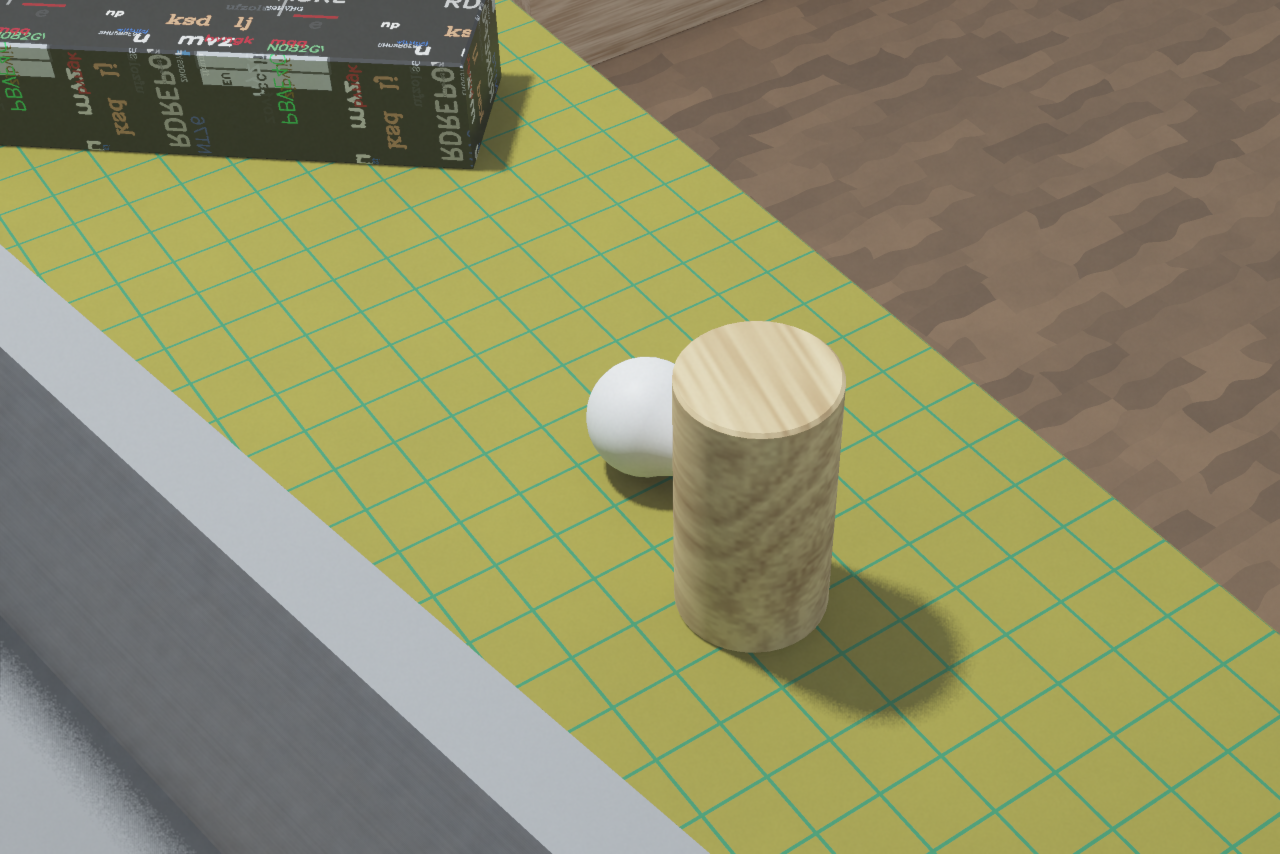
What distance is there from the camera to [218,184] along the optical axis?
501mm

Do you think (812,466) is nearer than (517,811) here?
No

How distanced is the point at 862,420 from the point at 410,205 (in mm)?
148

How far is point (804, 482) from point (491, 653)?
3.22 inches

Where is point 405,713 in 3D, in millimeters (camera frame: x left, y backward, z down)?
(29, -218, 35)

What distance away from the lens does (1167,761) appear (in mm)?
354

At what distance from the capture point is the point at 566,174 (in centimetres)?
50.1

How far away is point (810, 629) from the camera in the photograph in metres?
0.378

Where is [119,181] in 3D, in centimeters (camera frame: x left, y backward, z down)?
(14.8, -50.3, -7.0)

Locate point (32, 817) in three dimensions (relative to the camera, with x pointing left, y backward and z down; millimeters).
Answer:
(119, -347, 77)

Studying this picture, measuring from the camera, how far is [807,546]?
35.7cm

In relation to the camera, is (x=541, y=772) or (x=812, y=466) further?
(x=812, y=466)

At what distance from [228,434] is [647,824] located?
0.247 metres

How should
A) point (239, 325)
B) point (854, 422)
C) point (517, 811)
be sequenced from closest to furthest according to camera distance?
point (517, 811)
point (854, 422)
point (239, 325)

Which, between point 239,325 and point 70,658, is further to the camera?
point 239,325

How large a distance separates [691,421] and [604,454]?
0.070m

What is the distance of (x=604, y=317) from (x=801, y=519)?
0.404 feet

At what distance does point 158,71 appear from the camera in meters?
0.492

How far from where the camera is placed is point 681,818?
34.7 cm

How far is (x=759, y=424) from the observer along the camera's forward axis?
333 millimetres

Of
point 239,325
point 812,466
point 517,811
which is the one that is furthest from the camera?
point 239,325

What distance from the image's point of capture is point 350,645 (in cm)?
22.6

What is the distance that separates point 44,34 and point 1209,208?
1.550 meters
